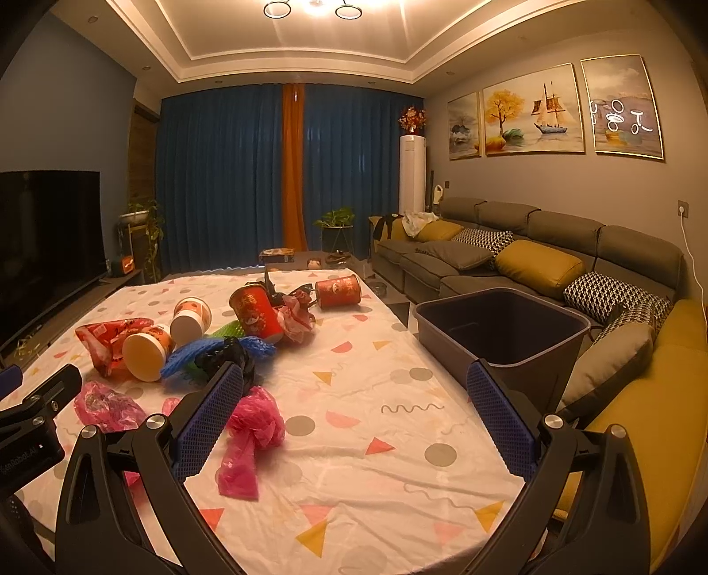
**Where along the depth axis is the surface at 423,300, counting from the camera, in m? Roughly is fine. Format: JSON**
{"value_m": 2.0}

**Along the viewing direction, how far away is the surface at 401,94, in m? Roughly is fine. Format: JSON**
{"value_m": 3.1}

**The surface at 217,233 closer than 1 m to the lens? Format: JSON**
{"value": false}

**Estimate the distance from the camera to the surface at 247,151. [m] Roughly is fine. Format: JSON**
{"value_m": 2.9}

**How far away does the surface at 444,95 sit from the point where this was shot, in m? Roughly is fine. Format: JSON**
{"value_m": 2.7}

**Estimate depth: the surface at 221,105. [m] Roughly is fine. Format: JSON**
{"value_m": 2.6}

**Estimate the camera's range to the surface at 363,214. [m] Roughly is fine. Format: JSON**
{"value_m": 3.5}

